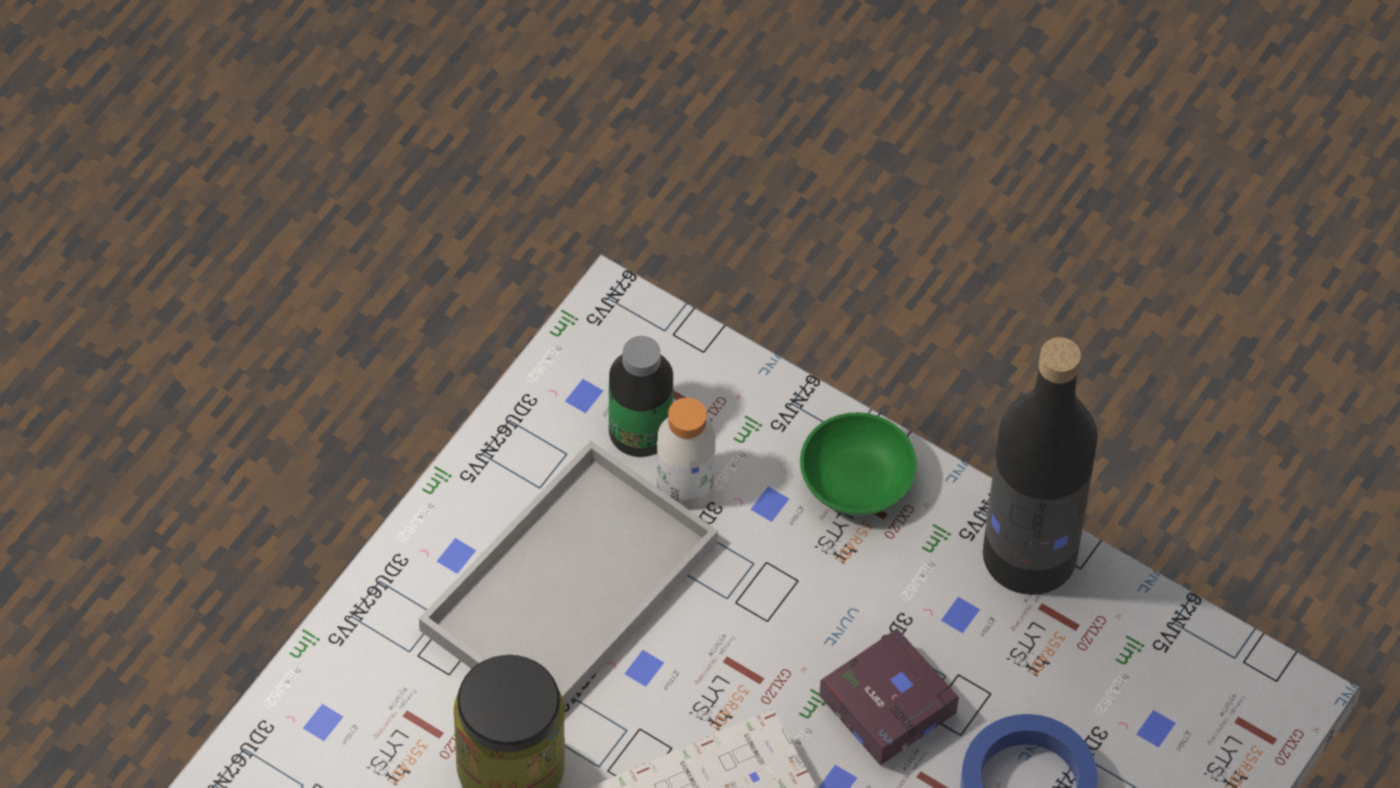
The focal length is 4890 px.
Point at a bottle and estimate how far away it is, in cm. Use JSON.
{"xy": [639, 396], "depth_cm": 387.6}
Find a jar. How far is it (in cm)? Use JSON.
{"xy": [509, 725], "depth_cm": 369.5}
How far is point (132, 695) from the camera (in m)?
4.726
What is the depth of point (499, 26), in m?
5.148
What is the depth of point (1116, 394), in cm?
492.5
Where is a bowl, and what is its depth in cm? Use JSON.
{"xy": [858, 463], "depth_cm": 394.6}
